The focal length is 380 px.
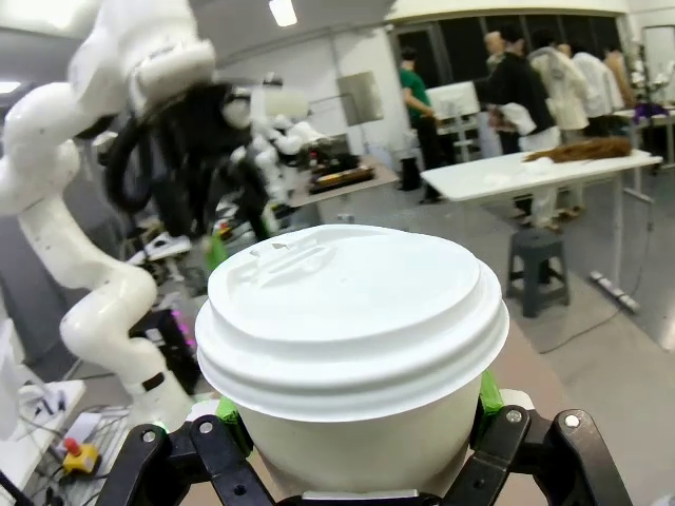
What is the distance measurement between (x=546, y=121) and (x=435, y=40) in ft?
13.577

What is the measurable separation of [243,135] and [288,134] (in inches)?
75.39

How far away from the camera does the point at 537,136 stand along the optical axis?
2562 mm

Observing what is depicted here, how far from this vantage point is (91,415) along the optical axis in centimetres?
95.0

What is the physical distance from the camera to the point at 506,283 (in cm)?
252.0

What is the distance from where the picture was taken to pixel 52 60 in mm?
2364

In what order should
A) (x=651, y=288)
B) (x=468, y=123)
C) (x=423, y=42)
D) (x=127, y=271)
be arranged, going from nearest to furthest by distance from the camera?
(x=127, y=271) < (x=651, y=288) < (x=468, y=123) < (x=423, y=42)

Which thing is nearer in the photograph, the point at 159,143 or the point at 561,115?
the point at 159,143

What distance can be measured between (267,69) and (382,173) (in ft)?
15.308

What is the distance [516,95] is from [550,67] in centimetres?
56.1

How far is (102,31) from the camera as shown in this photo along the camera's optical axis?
0.283 metres

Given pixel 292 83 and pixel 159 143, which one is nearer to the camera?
pixel 159 143

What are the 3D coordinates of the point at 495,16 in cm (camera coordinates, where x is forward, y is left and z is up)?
(541.8, -278.2, 432.5)

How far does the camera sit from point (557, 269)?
2.344 meters

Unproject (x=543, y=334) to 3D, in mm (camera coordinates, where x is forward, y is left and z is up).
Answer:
(1929, -1161, -417)

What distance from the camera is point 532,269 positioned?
205.4cm

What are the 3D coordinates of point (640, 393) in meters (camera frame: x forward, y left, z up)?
(1.278, -1.379, -0.606)

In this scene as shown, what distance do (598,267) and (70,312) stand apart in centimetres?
294.7

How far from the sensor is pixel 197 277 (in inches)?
94.25

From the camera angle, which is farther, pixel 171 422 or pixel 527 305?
pixel 527 305

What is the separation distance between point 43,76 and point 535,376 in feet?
14.005

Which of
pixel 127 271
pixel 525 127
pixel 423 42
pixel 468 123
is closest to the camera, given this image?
pixel 127 271

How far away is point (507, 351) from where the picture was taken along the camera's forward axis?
600mm
